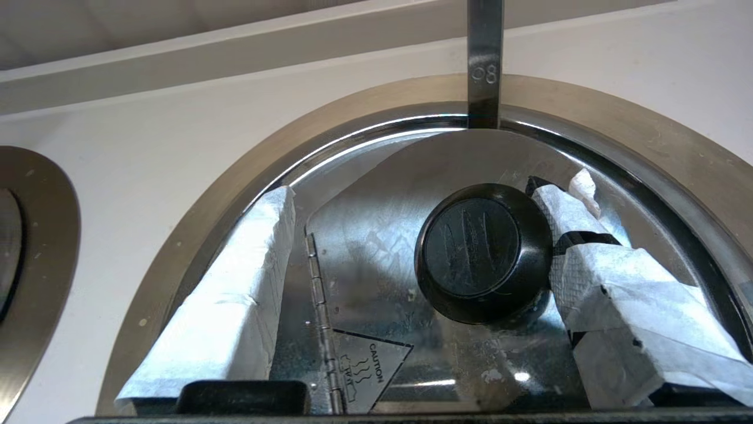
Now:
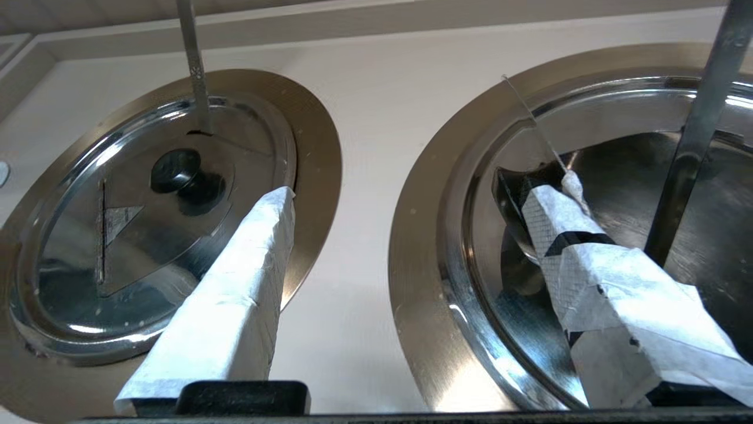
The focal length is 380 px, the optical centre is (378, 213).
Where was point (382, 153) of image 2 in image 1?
[137, 230]
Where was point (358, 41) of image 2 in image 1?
[141, 89]
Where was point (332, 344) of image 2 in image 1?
out of view
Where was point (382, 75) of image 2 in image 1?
[158, 128]
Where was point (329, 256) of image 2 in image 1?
[32, 390]
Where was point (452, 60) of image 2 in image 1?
[234, 104]
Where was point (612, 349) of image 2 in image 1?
on the gripper
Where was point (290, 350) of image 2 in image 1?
out of view
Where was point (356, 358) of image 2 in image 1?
out of view
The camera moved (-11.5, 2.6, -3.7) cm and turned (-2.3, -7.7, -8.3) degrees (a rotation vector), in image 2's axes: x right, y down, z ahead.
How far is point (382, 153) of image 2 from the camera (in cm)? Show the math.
Same point in image 1: (137, 230)
Lens distortion: small
Corrected for the turn = (137, 230) rotated by (2.3, 7.7, 8.3) degrees = (204, 185)
Disparity in x = 204 − 382 = -178 px
Pixels from centre = 204 − 378 = -174 px
Depth = (focal length × move right − pixels from centre × move ahead) ÷ disparity = (380 × (-11.5) − (-174) × (-3.7)) ÷ (-178) = (-4370 − 643.8) ÷ (-178) = -5013.8 ÷ (-178) = 28.2 cm
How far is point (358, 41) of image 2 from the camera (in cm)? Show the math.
Same point in image 1: (141, 89)
Lens distortion: small
Corrected for the turn = (141, 89) rotated by (2.3, 7.7, 8.3) degrees = (224, 53)
Disparity in x = 224 − 358 = -134 px
Pixels from centre = 224 − 378 = -154 px
Depth = (focal length × move right − pixels from centre × move ahead) ÷ disparity = (380 × (-11.5) − (-154) × (-3.7)) ÷ (-134) = (-4370 − 569.8) ÷ (-134) = -4939.8 ÷ (-134) = 36.9 cm
